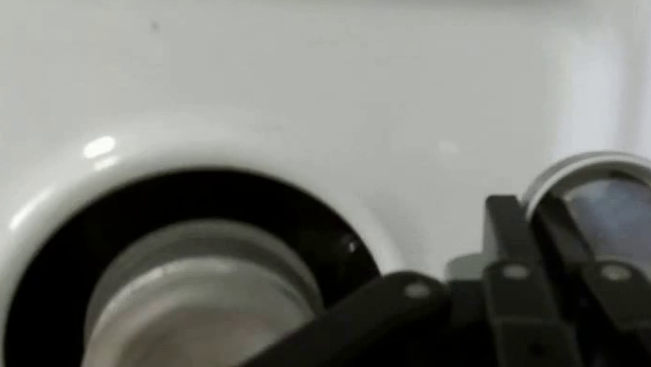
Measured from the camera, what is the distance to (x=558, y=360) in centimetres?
9.3

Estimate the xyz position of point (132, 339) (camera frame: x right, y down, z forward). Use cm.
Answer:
(-4.6, 3.8, 17.4)

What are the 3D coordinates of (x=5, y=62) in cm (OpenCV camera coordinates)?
(-7.6, -2.9, 17.4)

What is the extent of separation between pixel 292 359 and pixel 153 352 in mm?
84

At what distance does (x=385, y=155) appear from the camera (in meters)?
0.189

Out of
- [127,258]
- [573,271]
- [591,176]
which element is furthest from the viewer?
[127,258]

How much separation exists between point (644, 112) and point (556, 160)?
0.088 feet

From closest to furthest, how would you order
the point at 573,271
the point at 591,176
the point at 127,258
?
the point at 573,271, the point at 591,176, the point at 127,258

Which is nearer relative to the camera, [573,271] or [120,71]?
[573,271]

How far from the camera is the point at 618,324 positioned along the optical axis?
10.6cm

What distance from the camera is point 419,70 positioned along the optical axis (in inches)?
7.27

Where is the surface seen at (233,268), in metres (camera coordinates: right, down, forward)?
(-0.023, 0.022, 0.181)

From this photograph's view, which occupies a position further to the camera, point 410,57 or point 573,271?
point 410,57

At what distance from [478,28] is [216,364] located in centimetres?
11.1

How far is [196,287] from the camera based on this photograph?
17.7 centimetres

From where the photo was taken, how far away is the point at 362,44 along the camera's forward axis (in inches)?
7.17

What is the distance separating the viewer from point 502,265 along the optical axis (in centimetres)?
12.7

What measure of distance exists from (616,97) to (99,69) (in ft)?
0.444

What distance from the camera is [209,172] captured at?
18.8 cm

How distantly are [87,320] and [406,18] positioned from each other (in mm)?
116

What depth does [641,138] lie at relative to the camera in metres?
0.181

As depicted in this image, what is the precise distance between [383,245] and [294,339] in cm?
9.0

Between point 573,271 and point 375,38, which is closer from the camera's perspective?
point 573,271
